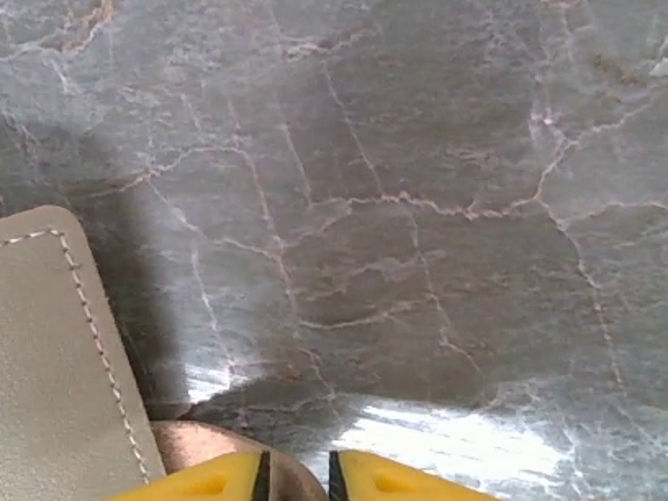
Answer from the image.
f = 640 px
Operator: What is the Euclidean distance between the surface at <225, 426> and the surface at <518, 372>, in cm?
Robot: I get 5.1cm.
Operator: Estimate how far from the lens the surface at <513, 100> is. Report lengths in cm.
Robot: Looks like 9.2cm.
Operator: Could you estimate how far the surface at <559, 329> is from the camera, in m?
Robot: It's about 0.101m away.
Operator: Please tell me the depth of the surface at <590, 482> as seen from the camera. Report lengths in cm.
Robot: 10.8cm from the camera.
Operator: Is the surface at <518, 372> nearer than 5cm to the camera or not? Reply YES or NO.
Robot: NO
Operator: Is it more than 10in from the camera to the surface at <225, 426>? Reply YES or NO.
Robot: NO
